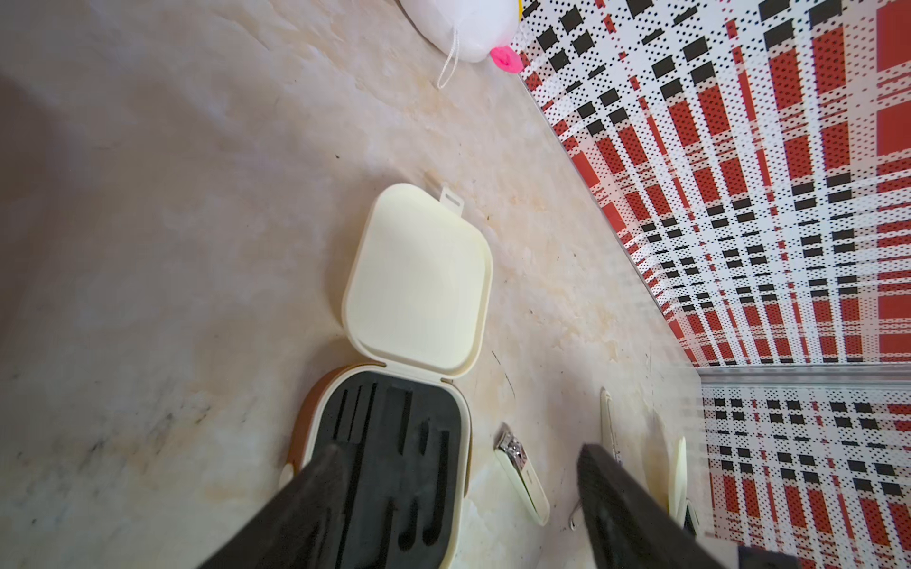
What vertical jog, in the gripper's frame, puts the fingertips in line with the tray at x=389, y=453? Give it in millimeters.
Shift 74 mm down.
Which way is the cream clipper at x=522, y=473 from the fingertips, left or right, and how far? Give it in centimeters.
Approximately 5.1 cm right.
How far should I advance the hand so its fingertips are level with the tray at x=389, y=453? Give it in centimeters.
Roughly 5.7 cm ahead of the tips.
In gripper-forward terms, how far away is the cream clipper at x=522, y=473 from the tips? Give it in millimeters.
101 mm from the fingertips.
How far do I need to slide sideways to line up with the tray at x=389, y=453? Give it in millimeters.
Around 39 mm left.
